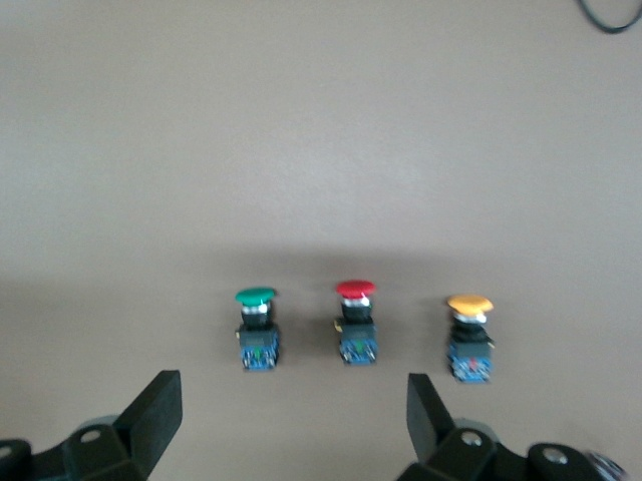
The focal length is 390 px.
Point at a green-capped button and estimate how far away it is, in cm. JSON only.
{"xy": [255, 296], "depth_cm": 37.8}
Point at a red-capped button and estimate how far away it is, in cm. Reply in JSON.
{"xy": [351, 290], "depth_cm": 37.4}
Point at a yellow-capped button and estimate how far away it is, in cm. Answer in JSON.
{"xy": [468, 305], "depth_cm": 36.9}
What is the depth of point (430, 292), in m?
0.40
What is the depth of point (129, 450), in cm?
11.3
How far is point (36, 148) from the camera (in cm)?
40.5
